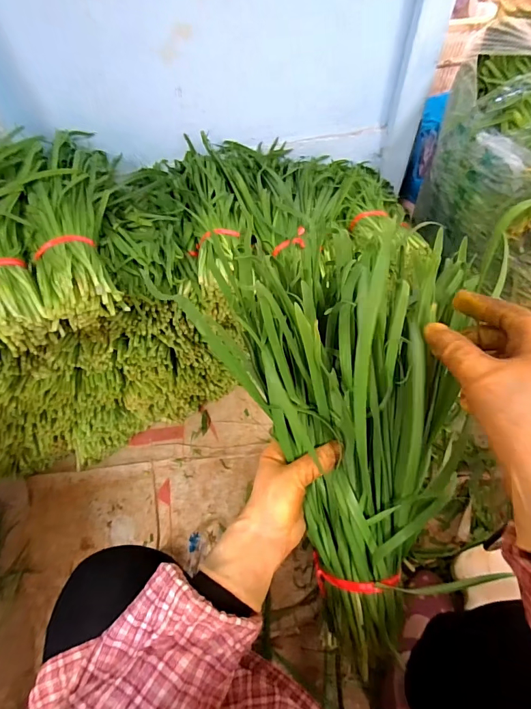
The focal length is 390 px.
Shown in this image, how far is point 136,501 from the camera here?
80.9 cm

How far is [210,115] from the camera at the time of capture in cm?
81.0

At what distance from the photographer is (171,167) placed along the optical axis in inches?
34.44

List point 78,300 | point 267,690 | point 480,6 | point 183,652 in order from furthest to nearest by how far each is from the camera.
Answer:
point 480,6 → point 78,300 → point 267,690 → point 183,652

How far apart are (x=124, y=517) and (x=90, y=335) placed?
383 mm

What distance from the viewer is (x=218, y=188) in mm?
744

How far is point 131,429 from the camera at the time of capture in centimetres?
85.6

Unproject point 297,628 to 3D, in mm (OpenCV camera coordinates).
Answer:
(59, 495, 697)

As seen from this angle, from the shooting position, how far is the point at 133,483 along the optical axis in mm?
829

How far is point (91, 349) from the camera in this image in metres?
0.735

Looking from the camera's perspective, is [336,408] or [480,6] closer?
[336,408]

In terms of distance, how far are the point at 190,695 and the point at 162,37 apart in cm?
92.8

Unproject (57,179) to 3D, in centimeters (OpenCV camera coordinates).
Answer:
(-33.7, -28.3, 62.5)

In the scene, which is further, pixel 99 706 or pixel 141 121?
pixel 141 121

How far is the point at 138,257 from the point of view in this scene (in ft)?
2.058

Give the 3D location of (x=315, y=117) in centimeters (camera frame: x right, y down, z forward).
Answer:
(11.0, -52.0, 84.9)

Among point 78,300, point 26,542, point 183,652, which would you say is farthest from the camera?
point 26,542

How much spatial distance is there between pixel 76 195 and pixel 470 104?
71.2 cm

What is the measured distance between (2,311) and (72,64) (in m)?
0.502

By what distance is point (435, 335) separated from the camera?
11.72 inches

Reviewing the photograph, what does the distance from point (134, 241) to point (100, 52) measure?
369 millimetres

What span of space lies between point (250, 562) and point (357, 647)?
0.168 metres

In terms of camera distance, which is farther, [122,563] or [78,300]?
[78,300]
